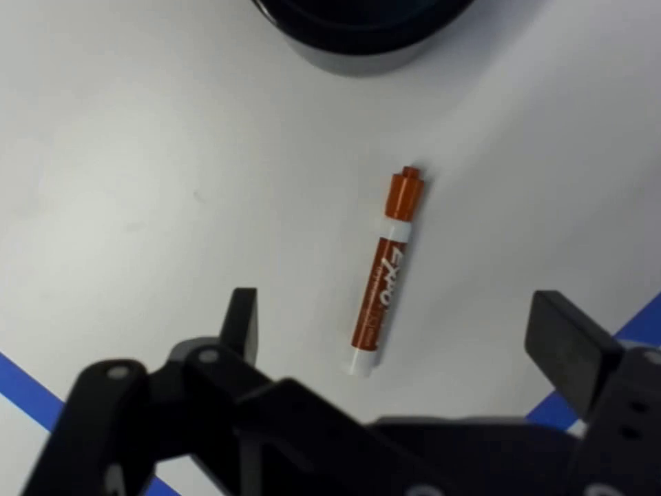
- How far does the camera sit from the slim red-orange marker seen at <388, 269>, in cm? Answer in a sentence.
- Its depth is about 27.8 centimetres.
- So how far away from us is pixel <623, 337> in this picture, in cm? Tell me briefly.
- Around 29.6 centimetres.
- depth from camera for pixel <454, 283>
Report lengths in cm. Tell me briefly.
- 29.1 centimetres, roughly.
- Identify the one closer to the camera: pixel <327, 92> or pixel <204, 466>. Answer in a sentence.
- Pixel <204, 466> is the nearer one.
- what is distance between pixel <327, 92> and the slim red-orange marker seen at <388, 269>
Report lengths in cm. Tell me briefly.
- Somewhere around 10.0 centimetres.
